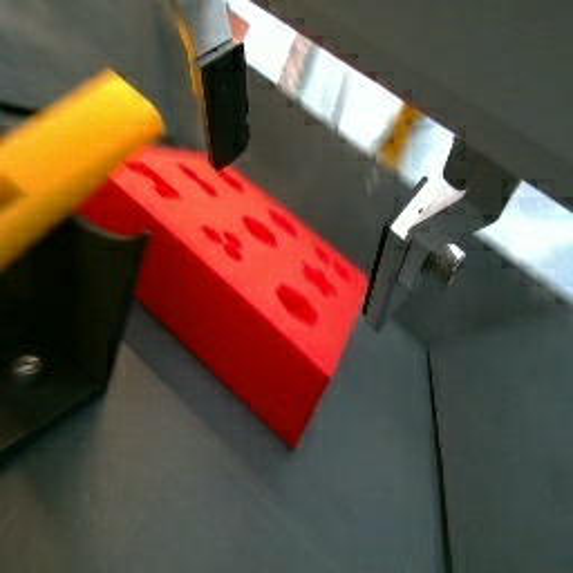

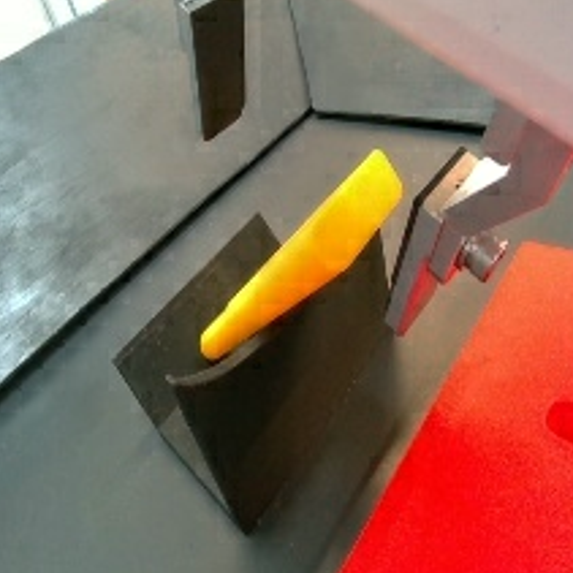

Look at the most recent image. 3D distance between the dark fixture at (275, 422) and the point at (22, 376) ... 245 millimetres.
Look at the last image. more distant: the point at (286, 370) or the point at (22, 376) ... The point at (22, 376).
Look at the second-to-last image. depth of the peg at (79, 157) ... 169 millimetres.
